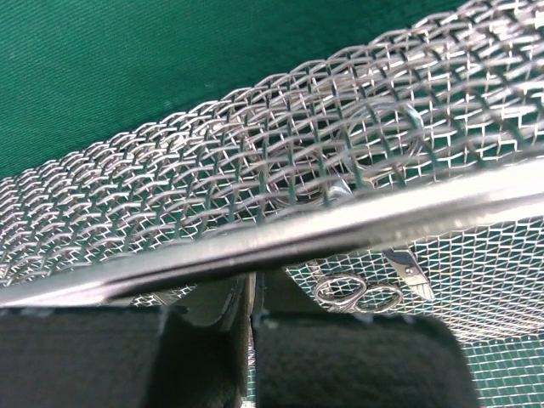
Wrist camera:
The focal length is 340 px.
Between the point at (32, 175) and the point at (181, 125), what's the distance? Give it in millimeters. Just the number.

60

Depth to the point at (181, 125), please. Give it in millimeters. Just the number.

103

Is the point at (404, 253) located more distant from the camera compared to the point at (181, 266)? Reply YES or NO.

YES

